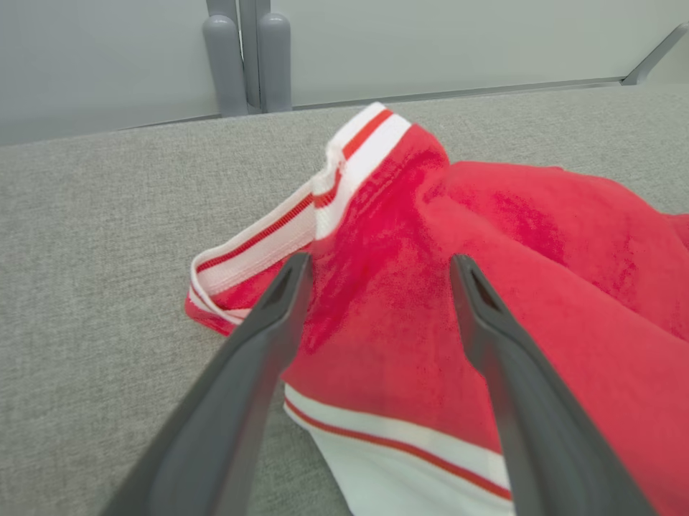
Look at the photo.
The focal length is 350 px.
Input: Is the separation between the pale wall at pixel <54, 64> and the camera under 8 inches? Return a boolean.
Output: False
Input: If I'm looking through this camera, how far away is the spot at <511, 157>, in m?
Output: 0.237 meters.
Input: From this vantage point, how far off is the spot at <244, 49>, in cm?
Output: 46.5 centimeters.
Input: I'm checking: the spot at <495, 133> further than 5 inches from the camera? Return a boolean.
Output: True
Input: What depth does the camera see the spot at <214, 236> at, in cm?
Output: 17.2 centimeters.
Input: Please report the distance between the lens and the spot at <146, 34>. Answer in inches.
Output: 16.1 inches.
